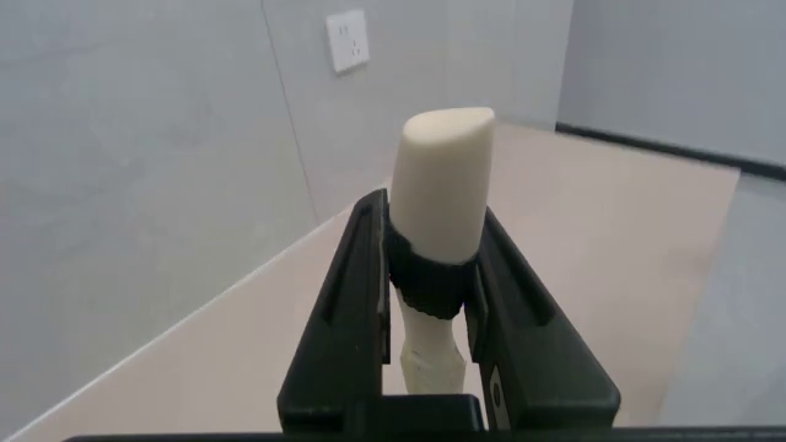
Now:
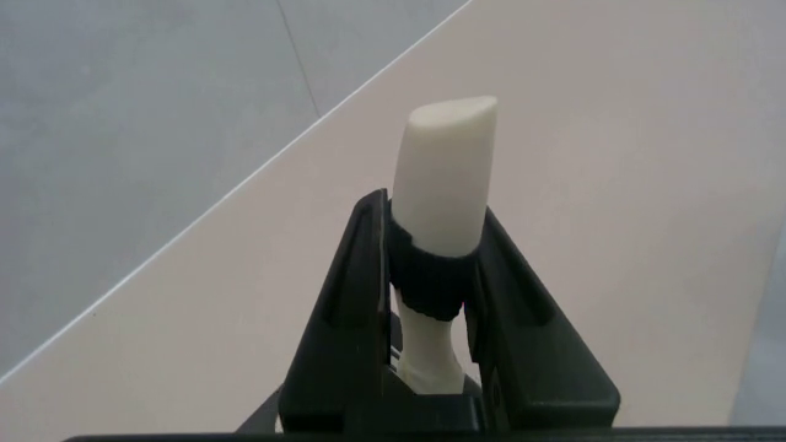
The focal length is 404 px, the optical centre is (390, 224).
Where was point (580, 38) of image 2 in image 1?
[542, 167]
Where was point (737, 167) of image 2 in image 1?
[655, 288]
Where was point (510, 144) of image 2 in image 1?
hidden
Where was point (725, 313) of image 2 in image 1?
[633, 412]
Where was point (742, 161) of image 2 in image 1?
[659, 284]
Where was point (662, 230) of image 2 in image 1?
[590, 337]
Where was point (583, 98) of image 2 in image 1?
[539, 219]
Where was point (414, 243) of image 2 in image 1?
on the gripper
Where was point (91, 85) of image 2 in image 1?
[145, 187]
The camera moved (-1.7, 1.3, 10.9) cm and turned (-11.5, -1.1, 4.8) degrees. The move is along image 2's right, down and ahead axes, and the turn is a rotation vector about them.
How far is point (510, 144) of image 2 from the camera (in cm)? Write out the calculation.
Same point in image 1: hidden, so can't triangulate
Depth by eye ≈ 59.0 cm
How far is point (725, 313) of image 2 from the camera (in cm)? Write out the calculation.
Same point in image 1: (633, 412)
Lens distortion: small
Corrected for the turn = (633, 412) rotated by (11.5, 1.1, -4.8) degrees = (639, 303)
Shift in x = 639 - 725 = -86 px
Pixels from centre = 639 - 390 = 249 px
Depth = (focal length · move right - pixels from centre · move ahead) / shift = (404 · (-1.7) - 249 · 10.9) / (-86) = (-686.8 - 2714.1) / (-86) = -3400.9 / (-86) = 39.5 cm
